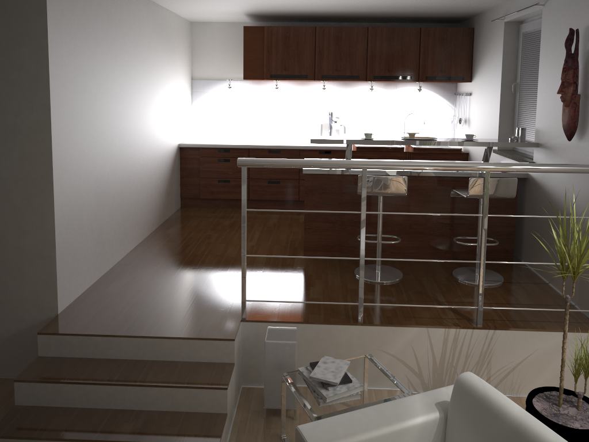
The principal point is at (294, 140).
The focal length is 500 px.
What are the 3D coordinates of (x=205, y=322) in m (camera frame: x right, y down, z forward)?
(-0.57, 1.16, 3.22)

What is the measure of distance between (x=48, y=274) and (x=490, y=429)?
2722 millimetres

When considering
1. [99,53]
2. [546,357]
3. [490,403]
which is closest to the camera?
[490,403]

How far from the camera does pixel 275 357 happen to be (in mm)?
2932

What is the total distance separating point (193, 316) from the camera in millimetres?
3294

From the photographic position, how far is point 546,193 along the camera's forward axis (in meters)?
4.00

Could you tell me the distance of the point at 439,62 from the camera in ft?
19.5

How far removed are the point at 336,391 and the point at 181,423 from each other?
0.88 m

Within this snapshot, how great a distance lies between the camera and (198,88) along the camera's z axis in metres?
6.72

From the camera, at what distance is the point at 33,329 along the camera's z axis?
10.9ft

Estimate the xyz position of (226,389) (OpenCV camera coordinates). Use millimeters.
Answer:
(-375, 1369, 2771)

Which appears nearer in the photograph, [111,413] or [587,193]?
[111,413]

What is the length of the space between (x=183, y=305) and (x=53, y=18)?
2.07 m

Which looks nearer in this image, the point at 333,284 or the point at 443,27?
the point at 333,284

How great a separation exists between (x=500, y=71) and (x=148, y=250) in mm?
3819

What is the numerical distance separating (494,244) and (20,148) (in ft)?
11.6

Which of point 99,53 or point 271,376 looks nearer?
point 271,376

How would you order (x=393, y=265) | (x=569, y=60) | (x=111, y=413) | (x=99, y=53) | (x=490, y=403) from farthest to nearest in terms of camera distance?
(x=393, y=265) → (x=99, y=53) → (x=569, y=60) → (x=111, y=413) → (x=490, y=403)

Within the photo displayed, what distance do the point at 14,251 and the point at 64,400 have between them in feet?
3.30

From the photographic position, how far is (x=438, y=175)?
437cm

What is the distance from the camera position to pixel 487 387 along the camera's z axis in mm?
2053

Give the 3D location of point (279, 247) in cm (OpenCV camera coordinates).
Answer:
(-14, 101, 473)

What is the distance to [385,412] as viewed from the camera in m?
2.14
